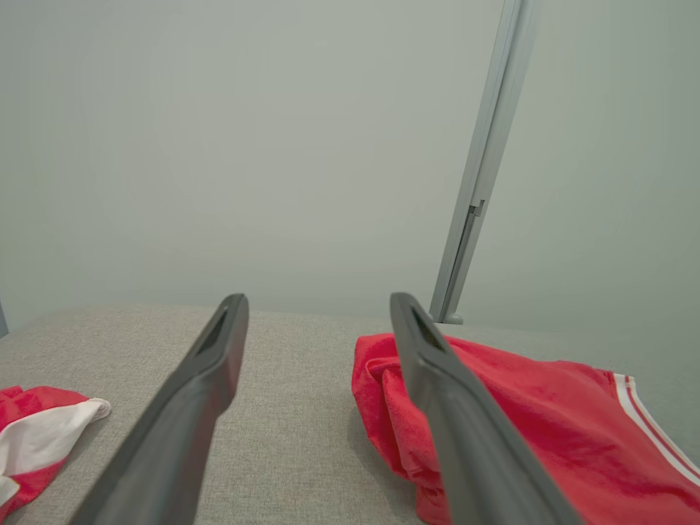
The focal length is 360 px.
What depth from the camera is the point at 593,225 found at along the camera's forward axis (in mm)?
777

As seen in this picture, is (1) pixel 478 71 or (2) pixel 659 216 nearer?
(1) pixel 478 71

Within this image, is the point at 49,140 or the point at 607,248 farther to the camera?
the point at 607,248

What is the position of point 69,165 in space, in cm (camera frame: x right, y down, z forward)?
(-50.7, -17.8, 61.2)

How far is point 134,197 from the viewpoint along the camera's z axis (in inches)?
25.42

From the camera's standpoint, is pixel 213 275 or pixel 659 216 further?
pixel 659 216

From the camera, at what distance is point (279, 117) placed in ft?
2.075

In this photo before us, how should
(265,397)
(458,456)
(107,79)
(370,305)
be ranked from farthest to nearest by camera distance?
1. (370,305)
2. (107,79)
3. (265,397)
4. (458,456)

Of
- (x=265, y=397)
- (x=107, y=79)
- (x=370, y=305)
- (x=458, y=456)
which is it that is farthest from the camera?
(x=370, y=305)

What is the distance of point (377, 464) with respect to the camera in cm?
25.0

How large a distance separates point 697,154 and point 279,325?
2.960 feet

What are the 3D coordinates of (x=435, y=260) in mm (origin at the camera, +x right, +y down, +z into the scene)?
(178, -4, 763)

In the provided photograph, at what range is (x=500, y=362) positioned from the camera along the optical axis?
0.261 m

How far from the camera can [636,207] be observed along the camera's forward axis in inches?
30.41

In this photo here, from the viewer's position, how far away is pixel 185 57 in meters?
0.581

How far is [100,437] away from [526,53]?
81.2cm

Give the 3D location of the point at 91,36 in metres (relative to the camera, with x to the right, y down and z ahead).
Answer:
(-0.418, -0.369, 0.551)

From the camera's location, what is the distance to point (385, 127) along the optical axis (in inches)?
25.99

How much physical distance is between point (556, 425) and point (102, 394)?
1.113ft

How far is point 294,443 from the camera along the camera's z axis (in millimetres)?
257

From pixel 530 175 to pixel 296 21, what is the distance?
0.515 m

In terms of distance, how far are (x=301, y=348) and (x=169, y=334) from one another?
14.7 cm

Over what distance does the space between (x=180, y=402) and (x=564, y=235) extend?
2.844 feet
